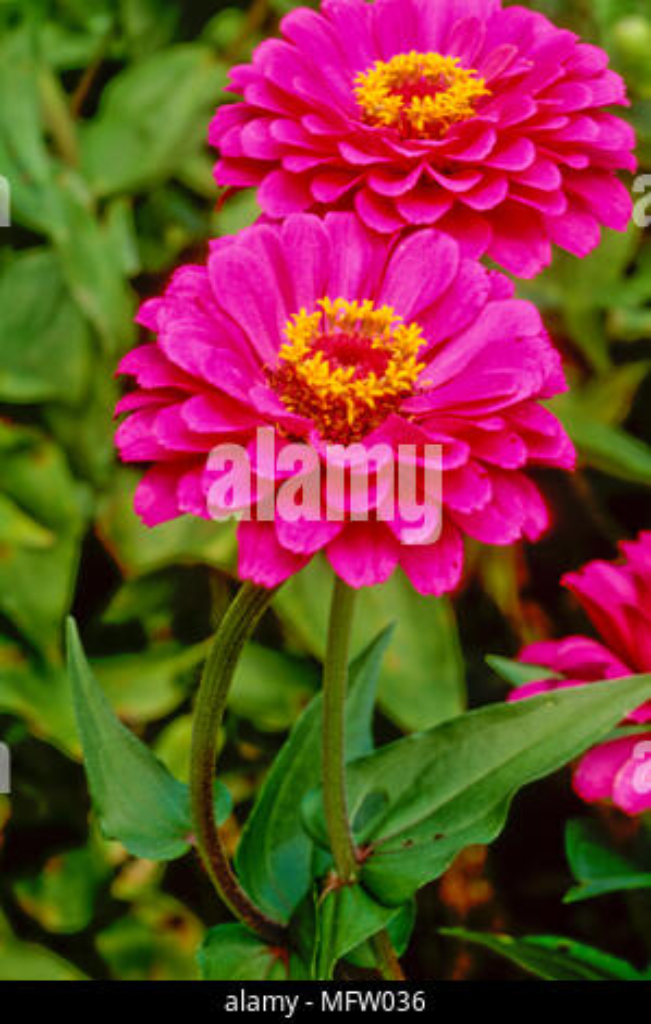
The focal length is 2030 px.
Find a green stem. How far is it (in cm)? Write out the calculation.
Location: (340, 759)
Endpoints: (336, 576), (384, 977)
Apparent size = sqrt((384 - 336)**2 + (977 - 576)**2) = 404 px
Physical size ~ 9.0 cm
Depth = focal length * physical size / apparent size = 2030 * 9.0 / 404 = 45.2 cm
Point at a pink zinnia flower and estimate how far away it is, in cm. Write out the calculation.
Location: (345, 384)
Endpoints: (131, 354), (558, 423)
Apparent size = sqrt((558 - 131)**2 + (423 - 354)**2) = 433 px
Physical size ~ 9.3 cm
Depth = focal length * physical size / apparent size = 2030 * 9.3 / 433 = 43.6 cm
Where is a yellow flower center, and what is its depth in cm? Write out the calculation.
Location: (347, 367)
Endpoints: (281, 399), (419, 327)
Apparent size = sqrt((419 - 281)**2 + (399 - 327)**2) = 156 px
Physical size ~ 3.5 cm
Depth = focal length * physical size / apparent size = 2030 * 3.5 / 156 = 45.5 cm
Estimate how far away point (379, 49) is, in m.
0.500
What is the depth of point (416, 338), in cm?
45.3
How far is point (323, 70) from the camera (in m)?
0.481
